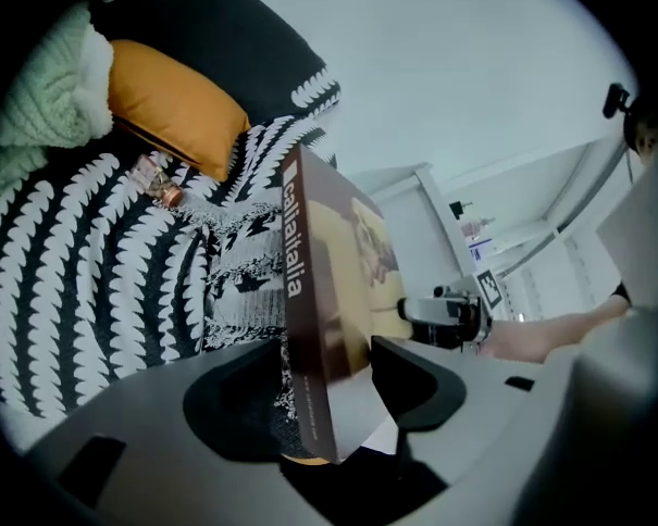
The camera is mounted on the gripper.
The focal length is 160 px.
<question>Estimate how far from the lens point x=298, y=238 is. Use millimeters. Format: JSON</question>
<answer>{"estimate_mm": 104}</answer>
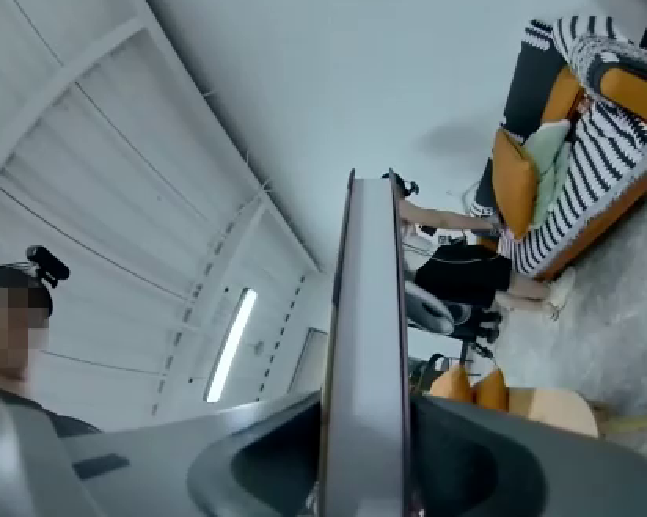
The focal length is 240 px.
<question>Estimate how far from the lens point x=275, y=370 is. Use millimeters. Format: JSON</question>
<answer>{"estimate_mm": 3668}</answer>
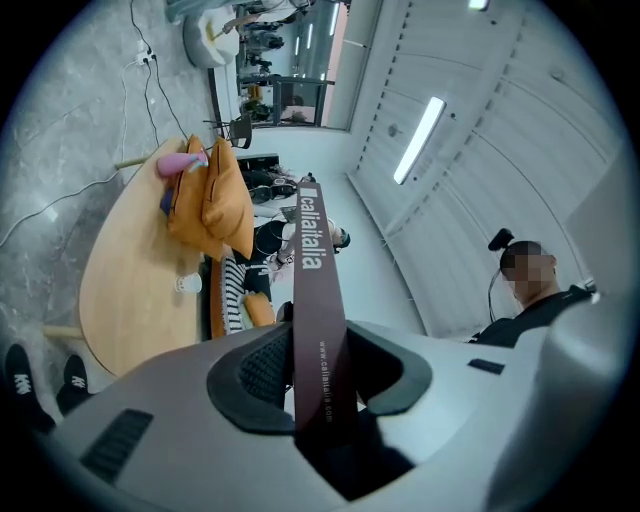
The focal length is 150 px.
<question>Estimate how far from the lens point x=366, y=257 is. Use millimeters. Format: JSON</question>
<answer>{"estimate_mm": 2426}</answer>
